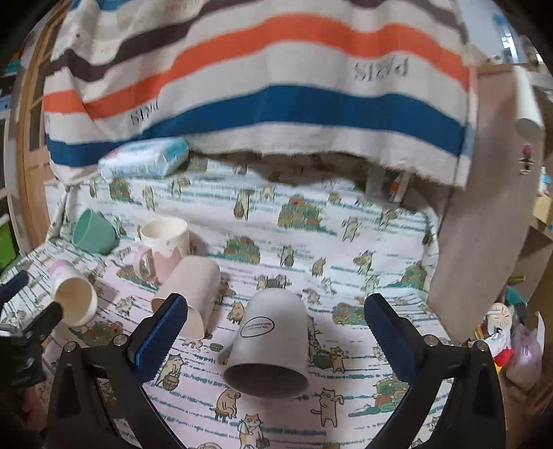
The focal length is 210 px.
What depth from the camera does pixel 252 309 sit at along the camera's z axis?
0.218 meters

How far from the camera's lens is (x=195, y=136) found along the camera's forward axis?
0.391m

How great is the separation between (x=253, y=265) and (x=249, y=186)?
0.496 ft

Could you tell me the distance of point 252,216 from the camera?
370 mm

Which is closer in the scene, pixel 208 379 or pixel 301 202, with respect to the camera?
pixel 208 379

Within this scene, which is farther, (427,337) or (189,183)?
(189,183)

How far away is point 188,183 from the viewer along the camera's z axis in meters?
0.360

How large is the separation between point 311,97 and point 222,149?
0.208 metres

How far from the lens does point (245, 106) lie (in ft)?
1.062

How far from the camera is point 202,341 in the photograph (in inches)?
9.37

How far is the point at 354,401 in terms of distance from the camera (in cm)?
17.6

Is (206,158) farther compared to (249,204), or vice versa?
(206,158)

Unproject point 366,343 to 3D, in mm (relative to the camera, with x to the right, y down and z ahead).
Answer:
(132, 160, 261)

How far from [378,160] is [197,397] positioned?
0.401 metres

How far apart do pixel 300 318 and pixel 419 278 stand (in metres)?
0.352

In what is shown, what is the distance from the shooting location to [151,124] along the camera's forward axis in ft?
1.294

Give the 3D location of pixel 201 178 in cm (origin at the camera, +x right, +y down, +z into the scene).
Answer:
(-14.4, -10.6, 38.2)

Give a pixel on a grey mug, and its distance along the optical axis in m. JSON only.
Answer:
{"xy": [271, 340], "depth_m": 0.171}
